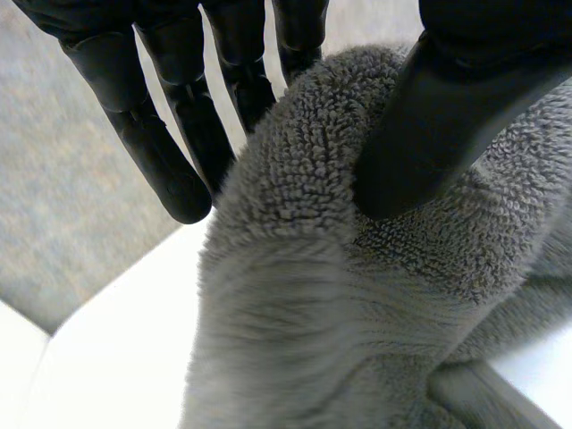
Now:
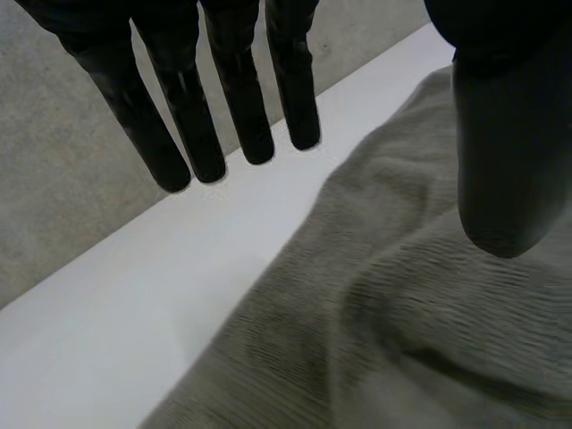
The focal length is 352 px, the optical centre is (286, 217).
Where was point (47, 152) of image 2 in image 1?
[97, 178]
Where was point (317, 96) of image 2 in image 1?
hidden
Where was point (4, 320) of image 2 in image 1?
[71, 325]
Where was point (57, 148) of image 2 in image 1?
[105, 174]
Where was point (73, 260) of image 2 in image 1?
[125, 272]
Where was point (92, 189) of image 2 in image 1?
[136, 207]
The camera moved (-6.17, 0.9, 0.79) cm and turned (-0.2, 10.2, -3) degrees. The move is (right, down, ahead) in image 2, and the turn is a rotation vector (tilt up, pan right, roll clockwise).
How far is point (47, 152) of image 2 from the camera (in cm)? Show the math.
Same point in image 1: (97, 178)
Lens distortion: small
Corrected for the turn = (97, 178) rotated by (0.2, -10.2, 3) degrees = (9, 159)
Shift in x = 9 - 47 = -38 px
Pixels from centre = 9 - 286 = -277 px
Depth = (focal length * move right - pixels from centre * move ahead) / shift = (352 * (-6.17) - (-277) * 0.79) / (-38) = (-2171.84 - (-218.83)) / (-38) = -1953.01 / (-38) = 51.4 cm
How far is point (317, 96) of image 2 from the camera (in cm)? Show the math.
Same point in image 1: hidden, so can't triangulate
Depth: about 72.1 cm
